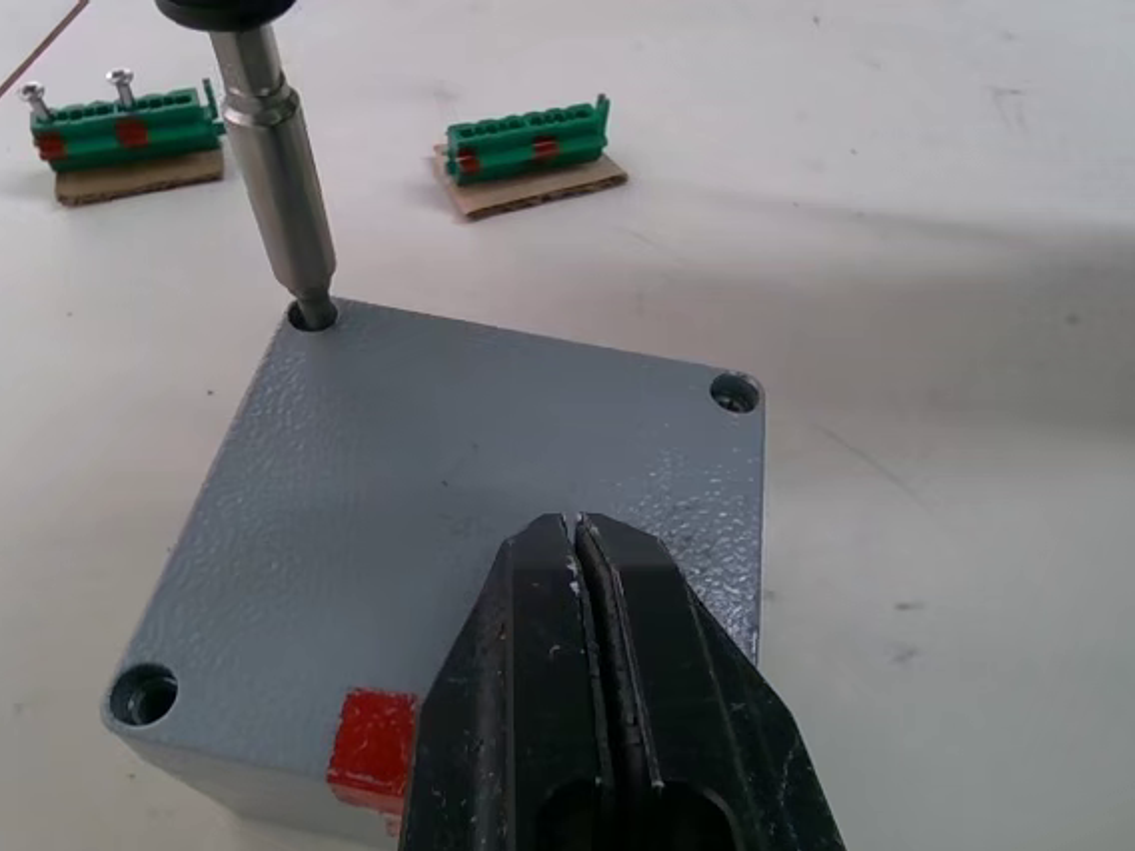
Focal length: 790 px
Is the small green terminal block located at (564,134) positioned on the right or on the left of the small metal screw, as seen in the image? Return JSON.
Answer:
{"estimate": "right"}
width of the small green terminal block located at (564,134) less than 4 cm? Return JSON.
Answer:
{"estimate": true}
